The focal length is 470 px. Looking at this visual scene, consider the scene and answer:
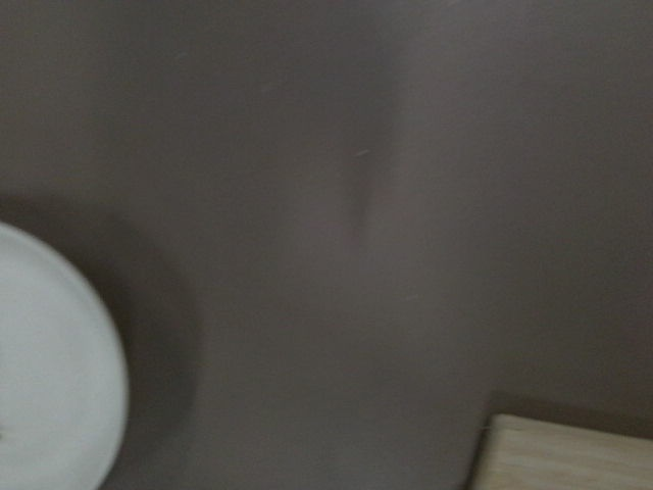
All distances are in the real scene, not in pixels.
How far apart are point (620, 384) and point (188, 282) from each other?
28.0cm

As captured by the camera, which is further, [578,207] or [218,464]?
[218,464]

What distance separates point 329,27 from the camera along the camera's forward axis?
27.1 cm

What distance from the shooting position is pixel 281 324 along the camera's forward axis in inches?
11.61

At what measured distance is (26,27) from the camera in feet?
0.890

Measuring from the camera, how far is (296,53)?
0.273m

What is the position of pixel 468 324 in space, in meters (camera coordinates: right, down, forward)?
(0.088, 0.050, 0.295)

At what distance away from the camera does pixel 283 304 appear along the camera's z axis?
0.962 ft

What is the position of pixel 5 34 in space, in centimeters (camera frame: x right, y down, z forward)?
(-18.7, -12.1, 27.2)

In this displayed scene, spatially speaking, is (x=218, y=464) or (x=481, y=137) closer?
(x=481, y=137)

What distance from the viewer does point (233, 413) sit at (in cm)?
30.2

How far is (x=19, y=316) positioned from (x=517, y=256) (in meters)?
0.307

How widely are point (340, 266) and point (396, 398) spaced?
93 millimetres

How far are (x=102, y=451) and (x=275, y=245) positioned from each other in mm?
164

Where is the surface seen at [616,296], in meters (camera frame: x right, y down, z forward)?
(0.178, 0.033, 0.291)

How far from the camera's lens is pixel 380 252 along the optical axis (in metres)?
0.289

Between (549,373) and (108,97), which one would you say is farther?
(549,373)

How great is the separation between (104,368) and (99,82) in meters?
0.171

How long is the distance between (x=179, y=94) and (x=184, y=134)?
2.3 cm

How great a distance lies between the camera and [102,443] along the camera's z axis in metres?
0.289

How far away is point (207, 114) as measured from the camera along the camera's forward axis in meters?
0.278
